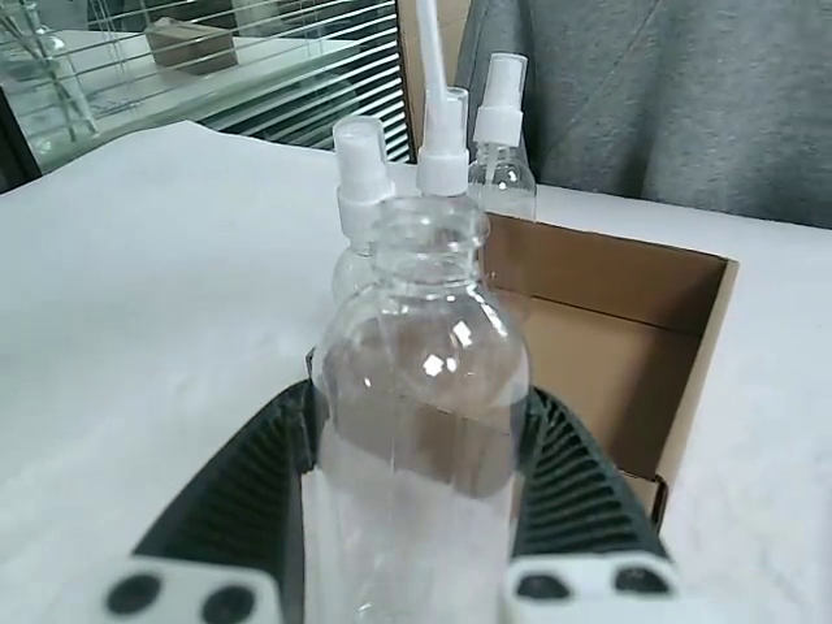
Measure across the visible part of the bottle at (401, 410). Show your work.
Actual size ≈ 4.4 cm
Endpoints: (319, 410), (524, 410)
Size in the image = 524 - 319 = 205 px
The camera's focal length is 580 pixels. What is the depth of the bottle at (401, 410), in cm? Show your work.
Distance = focal length × actual size / size in the image = 580 × 4.4 / 205 = 12.4 cm
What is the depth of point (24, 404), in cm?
32.4
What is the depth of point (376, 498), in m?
0.134
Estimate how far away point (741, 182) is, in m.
0.465
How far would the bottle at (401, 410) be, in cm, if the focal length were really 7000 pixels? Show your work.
Distance = focal length × actual size / size in the image = 7000 × 4.4 / 205 = 150.2 cm
